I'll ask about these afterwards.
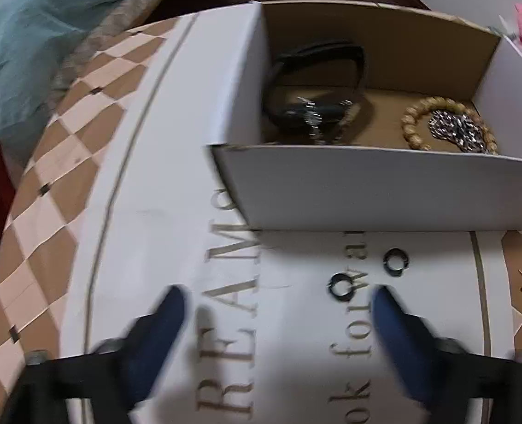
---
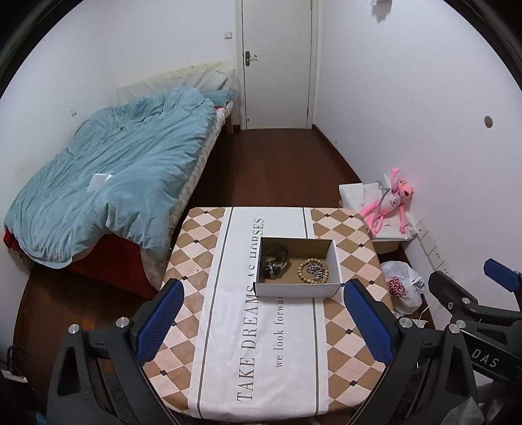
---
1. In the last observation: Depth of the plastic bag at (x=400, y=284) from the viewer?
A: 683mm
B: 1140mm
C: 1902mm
A
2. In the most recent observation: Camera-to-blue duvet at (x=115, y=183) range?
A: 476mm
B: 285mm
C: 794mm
A
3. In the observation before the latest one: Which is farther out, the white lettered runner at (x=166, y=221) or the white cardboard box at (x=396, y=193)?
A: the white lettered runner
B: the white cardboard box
A
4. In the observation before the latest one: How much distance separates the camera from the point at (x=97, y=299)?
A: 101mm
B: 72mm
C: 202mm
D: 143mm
D
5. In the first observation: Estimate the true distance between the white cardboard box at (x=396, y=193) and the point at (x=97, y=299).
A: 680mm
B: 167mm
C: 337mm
B
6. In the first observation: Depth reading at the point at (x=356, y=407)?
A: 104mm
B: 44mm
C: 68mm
A
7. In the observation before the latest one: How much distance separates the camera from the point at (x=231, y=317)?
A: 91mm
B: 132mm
B
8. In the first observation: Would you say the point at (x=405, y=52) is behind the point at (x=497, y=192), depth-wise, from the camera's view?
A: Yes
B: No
A
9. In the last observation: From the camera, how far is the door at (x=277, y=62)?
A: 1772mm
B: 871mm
A
